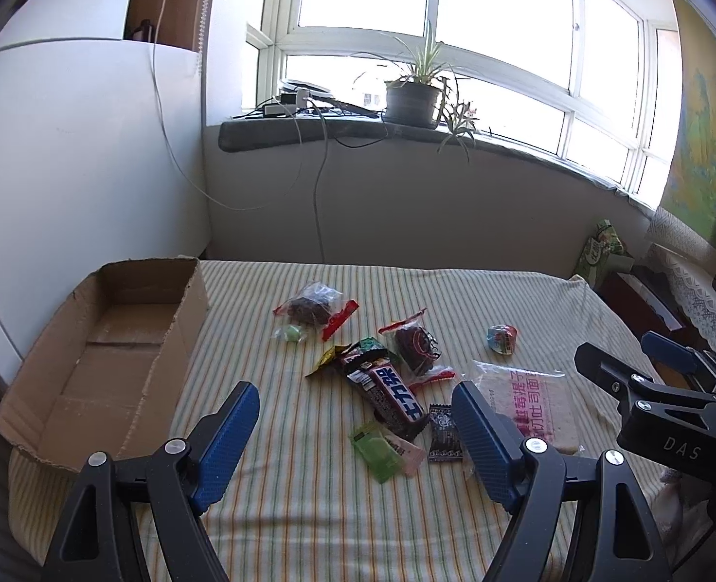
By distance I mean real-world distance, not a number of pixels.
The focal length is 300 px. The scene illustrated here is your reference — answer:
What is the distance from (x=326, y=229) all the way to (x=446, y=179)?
32.7 centimetres

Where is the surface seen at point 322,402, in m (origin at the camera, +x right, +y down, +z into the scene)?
(-0.030, 0.094, 0.246)

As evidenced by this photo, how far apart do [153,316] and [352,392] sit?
0.817 feet

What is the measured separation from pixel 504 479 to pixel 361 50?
157.6 cm

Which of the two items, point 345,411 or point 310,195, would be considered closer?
point 345,411

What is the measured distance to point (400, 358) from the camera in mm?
292

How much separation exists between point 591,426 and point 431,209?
0.621 m

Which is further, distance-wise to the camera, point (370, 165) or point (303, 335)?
point (370, 165)

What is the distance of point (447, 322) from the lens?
351 mm

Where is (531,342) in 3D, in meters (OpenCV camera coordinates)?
(0.218, 0.061, 0.333)

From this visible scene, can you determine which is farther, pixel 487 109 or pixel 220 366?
pixel 487 109

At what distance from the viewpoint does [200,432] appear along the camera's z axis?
72 millimetres

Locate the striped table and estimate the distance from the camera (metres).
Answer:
(313, 518), 0.159 metres

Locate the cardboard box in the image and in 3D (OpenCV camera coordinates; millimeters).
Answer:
[114, 352], at (-263, 62, 245)

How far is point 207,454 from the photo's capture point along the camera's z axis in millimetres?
65

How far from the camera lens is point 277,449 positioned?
0.201 metres

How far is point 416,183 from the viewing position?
0.699 meters

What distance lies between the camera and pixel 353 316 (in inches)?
13.53

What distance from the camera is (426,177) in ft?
2.276
